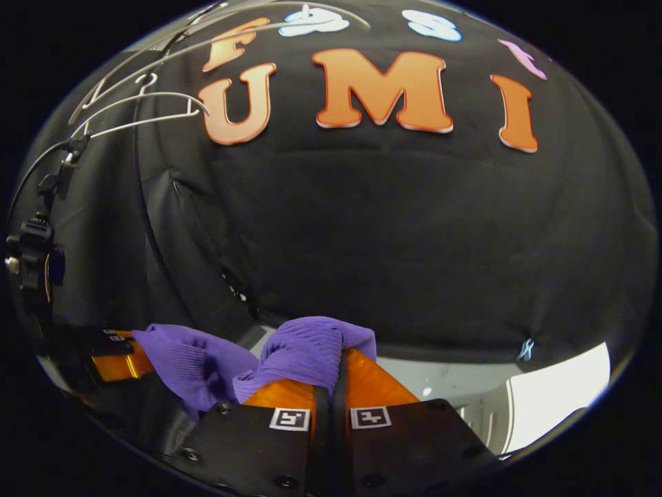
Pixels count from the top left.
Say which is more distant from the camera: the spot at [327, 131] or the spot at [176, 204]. spot at [176, 204]
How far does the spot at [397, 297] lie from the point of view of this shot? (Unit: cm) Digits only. 74.1
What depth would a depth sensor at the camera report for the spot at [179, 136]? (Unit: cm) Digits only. 57.3
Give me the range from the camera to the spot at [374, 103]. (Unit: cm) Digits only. 46.5
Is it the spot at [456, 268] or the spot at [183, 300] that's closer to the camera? spot at [456, 268]
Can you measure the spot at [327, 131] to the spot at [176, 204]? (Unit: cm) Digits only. 63.4
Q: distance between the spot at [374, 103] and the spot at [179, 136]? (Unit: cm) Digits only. 68.8
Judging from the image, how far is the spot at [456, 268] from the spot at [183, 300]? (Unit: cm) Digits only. 104.9
